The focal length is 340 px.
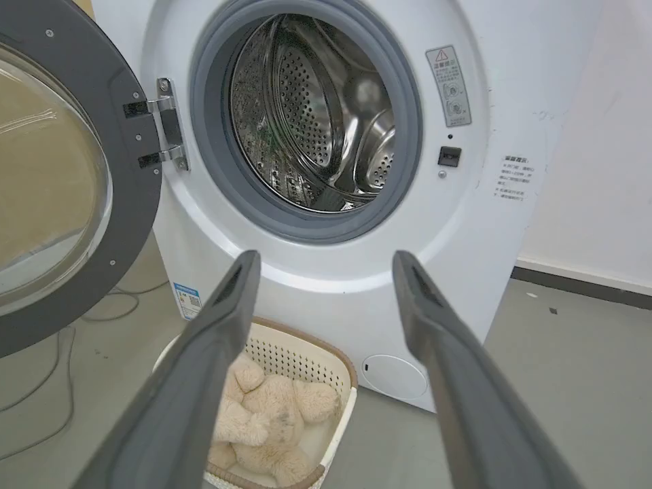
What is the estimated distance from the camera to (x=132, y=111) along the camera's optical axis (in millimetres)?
446

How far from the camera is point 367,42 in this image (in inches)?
13.59

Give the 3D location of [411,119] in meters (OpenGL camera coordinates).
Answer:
(0.096, 0.140, -0.372)

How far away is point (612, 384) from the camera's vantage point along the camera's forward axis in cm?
67.4

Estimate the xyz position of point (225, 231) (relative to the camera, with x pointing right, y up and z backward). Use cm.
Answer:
(-17.9, 2.3, -58.6)

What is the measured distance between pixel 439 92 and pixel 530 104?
0.287 feet

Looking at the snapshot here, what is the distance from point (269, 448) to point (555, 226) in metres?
0.828

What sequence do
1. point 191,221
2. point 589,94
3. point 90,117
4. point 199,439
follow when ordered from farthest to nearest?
point 589,94
point 191,221
point 90,117
point 199,439

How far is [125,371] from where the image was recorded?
2.275 ft

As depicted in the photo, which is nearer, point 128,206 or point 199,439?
point 199,439

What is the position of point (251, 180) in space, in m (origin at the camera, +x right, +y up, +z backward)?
(-0.131, 0.112, -0.580)

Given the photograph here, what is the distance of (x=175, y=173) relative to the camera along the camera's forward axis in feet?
1.811

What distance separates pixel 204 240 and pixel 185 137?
18.0 cm

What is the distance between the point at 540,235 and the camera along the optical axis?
863mm

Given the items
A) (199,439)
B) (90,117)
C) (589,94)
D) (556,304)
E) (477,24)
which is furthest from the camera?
(556,304)

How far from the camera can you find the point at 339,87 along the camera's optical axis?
75.1cm

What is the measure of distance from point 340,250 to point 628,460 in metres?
0.616

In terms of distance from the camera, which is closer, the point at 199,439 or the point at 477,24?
the point at 199,439

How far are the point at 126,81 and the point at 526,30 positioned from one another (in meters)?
0.463

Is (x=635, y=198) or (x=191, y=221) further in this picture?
(x=635, y=198)

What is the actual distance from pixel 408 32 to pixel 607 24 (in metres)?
0.575

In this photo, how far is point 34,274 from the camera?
0.374 m

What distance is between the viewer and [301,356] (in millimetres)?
595
